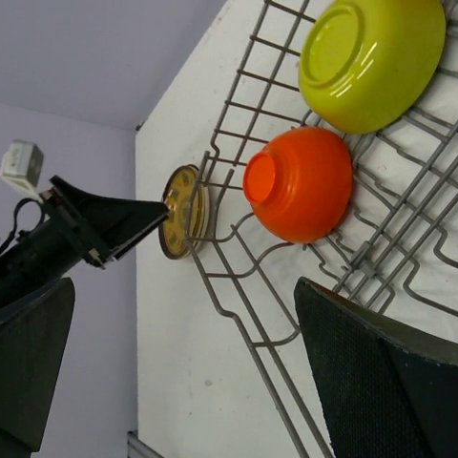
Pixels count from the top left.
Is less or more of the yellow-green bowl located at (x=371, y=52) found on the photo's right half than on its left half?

more

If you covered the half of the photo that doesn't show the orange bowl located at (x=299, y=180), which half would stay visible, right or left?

right

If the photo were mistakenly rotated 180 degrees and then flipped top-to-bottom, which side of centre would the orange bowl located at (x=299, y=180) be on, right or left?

left

